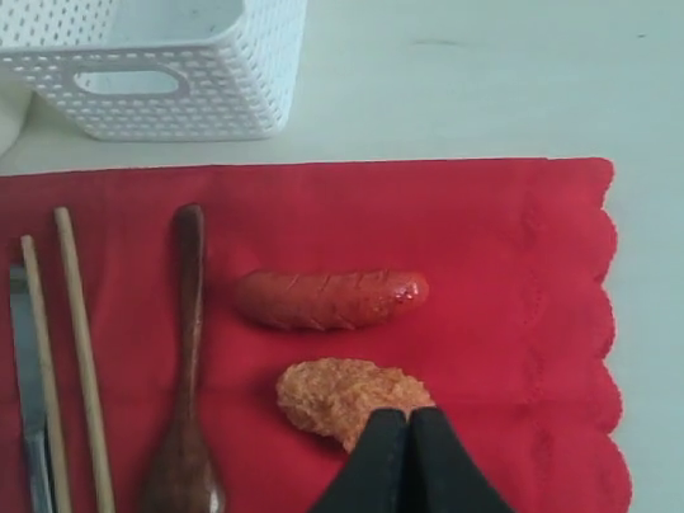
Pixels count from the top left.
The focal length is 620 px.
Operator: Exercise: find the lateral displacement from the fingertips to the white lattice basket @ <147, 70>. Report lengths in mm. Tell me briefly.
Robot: Close to 122 mm left.
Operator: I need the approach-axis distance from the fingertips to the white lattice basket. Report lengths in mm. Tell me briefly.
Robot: 221 mm from the fingertips.
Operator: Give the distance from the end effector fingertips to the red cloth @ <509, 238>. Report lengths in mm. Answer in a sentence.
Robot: The fingertips are 205 mm from the red cloth.
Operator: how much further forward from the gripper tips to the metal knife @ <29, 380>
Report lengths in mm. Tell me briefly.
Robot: 188 mm in the pointing direction.
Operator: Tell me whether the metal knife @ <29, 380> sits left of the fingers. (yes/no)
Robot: Yes
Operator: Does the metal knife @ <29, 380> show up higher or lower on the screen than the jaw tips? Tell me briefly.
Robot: The metal knife @ <29, 380> is higher in the image.
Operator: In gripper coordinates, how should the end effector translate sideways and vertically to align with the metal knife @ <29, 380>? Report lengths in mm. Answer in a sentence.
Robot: Move 191 mm left and 88 mm down.
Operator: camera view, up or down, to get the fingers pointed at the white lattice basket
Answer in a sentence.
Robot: Camera frame says up.
